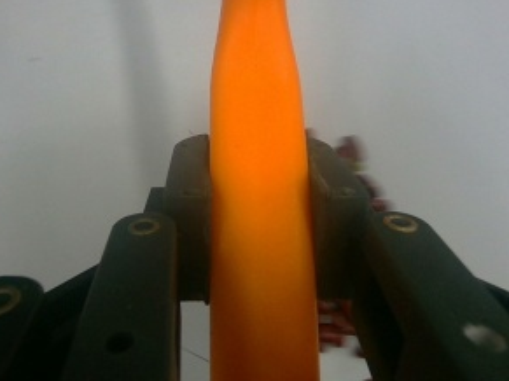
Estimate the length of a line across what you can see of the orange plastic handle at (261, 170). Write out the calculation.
Actual span: about 2.1 cm
Endpoints: (210, 172), (307, 170)
Span in pixels = sqrt((307 - 210)^2 + (172 - 170)^2) = 97 px
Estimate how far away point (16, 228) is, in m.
0.175
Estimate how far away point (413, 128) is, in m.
0.205
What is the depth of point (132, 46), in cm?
20.2
